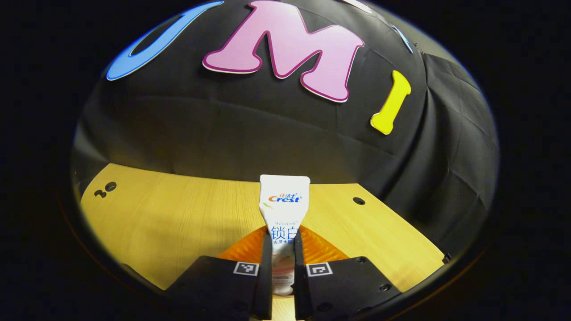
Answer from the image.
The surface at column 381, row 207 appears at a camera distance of 45 cm.
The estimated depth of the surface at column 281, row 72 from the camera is 25 cm.
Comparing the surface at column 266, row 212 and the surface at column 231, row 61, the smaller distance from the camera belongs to the surface at column 266, row 212.
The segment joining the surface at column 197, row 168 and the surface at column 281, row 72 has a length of 35 cm.
